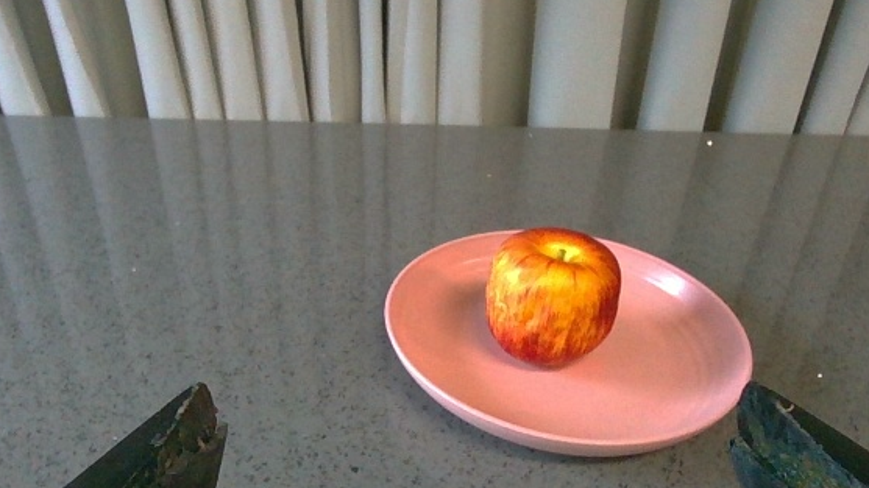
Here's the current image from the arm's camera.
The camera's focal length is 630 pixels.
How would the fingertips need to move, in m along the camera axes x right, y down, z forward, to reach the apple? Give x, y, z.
(0.061, -0.010, 0.202)
